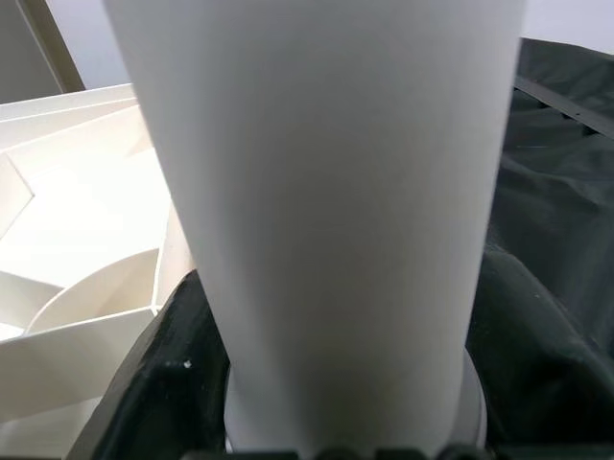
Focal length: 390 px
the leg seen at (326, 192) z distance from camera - 5 cm
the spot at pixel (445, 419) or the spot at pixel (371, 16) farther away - the spot at pixel (445, 419)
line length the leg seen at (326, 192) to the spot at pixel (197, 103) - 2 cm
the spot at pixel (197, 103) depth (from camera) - 5 cm
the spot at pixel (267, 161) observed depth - 5 cm
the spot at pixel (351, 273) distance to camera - 5 cm
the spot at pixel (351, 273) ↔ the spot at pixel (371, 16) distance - 3 cm
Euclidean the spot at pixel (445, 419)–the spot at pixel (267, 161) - 5 cm
